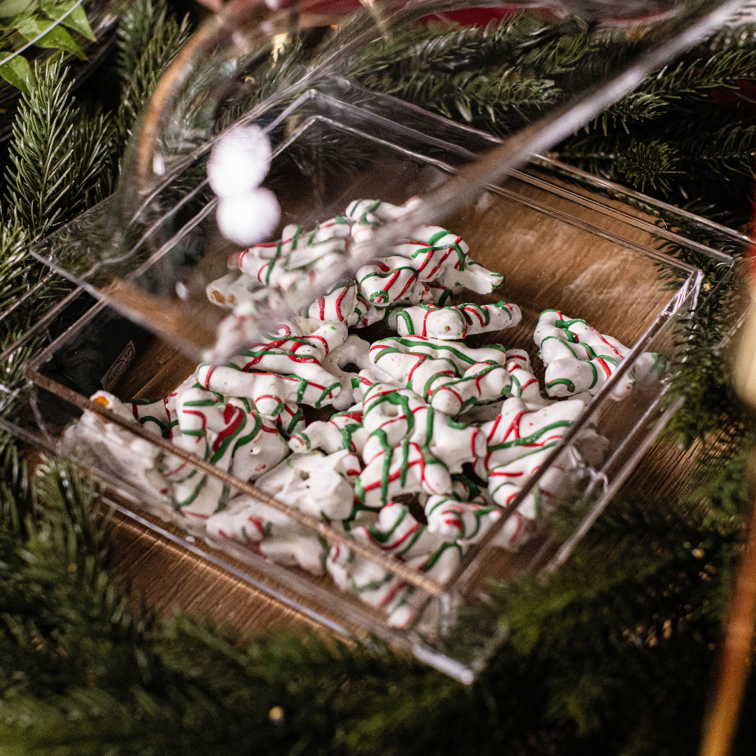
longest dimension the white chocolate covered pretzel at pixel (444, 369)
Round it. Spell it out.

five centimetres

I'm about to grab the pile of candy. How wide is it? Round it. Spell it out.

twenty-one centimetres

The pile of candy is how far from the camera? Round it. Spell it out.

forty-six centimetres

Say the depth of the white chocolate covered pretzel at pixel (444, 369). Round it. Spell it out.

forty-seven centimetres

